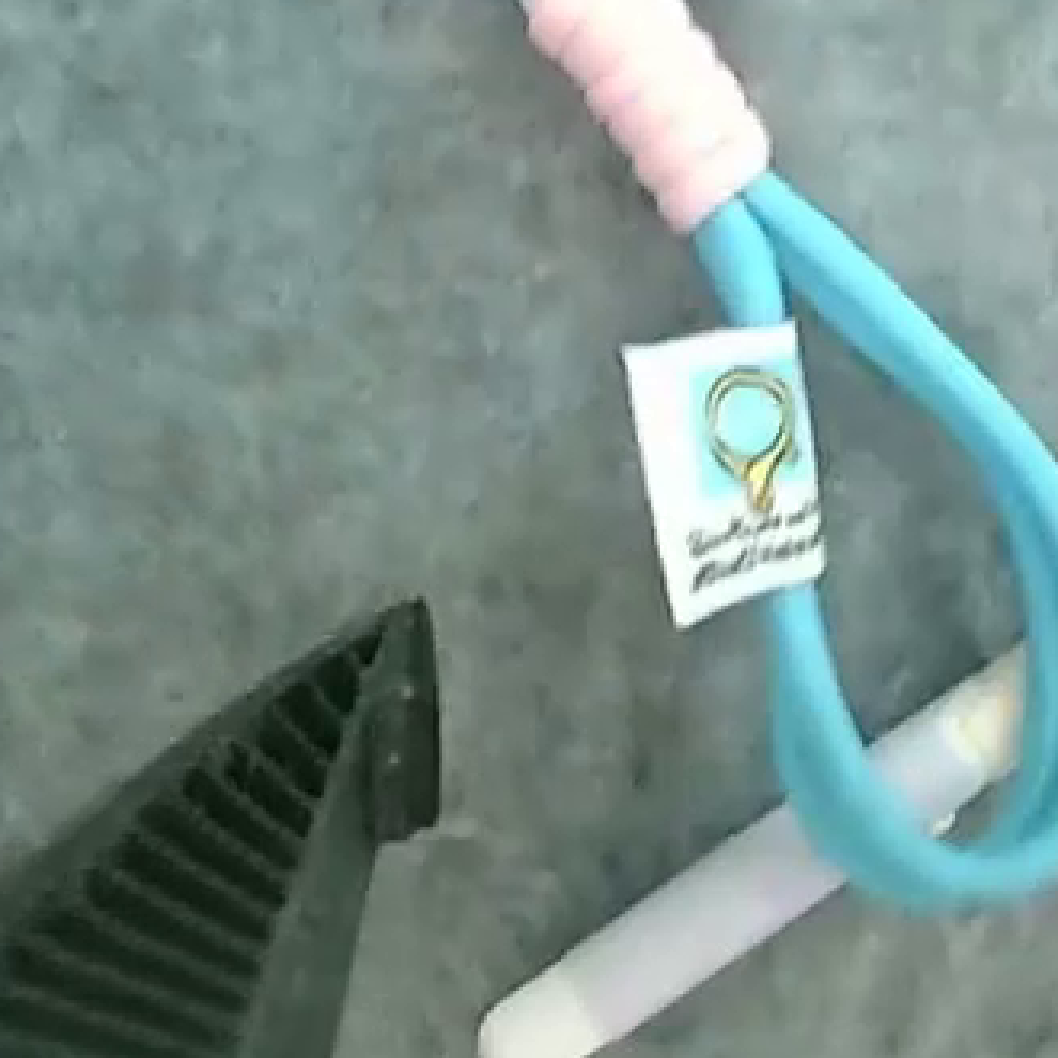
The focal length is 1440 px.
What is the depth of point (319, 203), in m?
0.17
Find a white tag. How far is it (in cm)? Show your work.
Pixel: (726, 428)
Edge pixels: (708, 335), (753, 594)
Size in pixels = sqrt((753 - 708)^2 + (594 - 335)^2) = 263 px
Physical size: about 2.9 cm
Distance from the camera = focal length * physical size / size in pixels = 1440 * 2.9 / 263 = 15.9 cm
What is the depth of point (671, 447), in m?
0.15
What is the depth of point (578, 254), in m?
0.17
